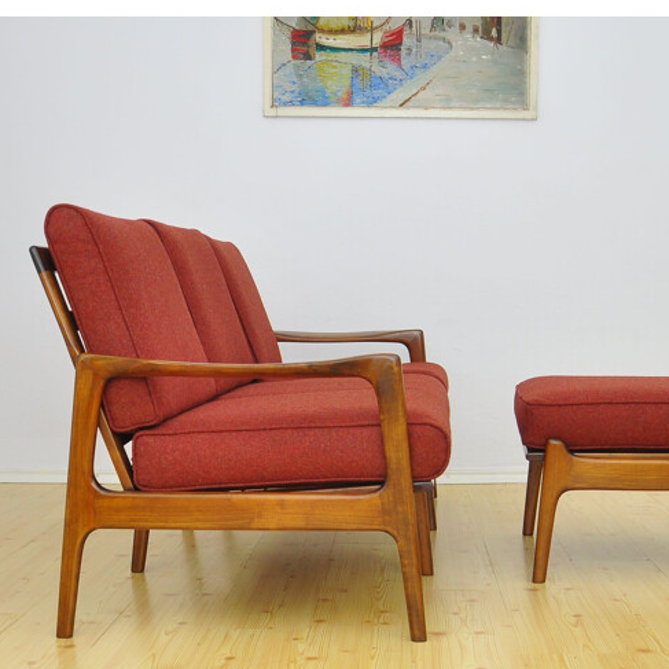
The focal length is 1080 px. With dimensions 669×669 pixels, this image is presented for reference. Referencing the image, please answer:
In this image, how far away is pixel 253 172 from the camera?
13.6 feet

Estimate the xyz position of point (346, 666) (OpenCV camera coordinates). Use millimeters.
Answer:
(23, 623, 2003)

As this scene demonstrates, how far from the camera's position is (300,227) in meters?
4.14

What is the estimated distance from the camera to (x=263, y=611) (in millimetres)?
2401

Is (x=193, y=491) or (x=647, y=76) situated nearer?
(x=193, y=491)

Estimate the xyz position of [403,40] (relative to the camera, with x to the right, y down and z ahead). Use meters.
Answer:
(0.26, -1.09, 4.06)

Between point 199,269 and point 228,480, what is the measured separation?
850 mm

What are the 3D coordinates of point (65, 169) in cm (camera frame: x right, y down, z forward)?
(-100, -61, 418)

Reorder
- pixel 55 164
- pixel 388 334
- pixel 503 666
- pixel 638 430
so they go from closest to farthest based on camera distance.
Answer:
1. pixel 503 666
2. pixel 638 430
3. pixel 388 334
4. pixel 55 164

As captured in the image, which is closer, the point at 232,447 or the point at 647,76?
the point at 232,447

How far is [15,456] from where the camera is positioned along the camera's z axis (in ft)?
13.8

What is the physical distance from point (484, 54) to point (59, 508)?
2.23m

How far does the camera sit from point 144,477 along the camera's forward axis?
7.40 feet

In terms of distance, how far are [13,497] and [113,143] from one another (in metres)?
1.35

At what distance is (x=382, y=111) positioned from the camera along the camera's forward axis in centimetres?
409

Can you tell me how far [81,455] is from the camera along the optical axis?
2.22 m

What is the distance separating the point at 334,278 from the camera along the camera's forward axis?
414 cm

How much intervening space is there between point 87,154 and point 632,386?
2409 millimetres

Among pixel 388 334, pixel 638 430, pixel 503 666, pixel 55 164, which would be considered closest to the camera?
pixel 503 666

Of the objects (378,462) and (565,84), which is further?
(565,84)

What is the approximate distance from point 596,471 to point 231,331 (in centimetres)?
107

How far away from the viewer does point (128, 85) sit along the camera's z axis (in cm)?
415

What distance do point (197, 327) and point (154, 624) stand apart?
2.57 feet
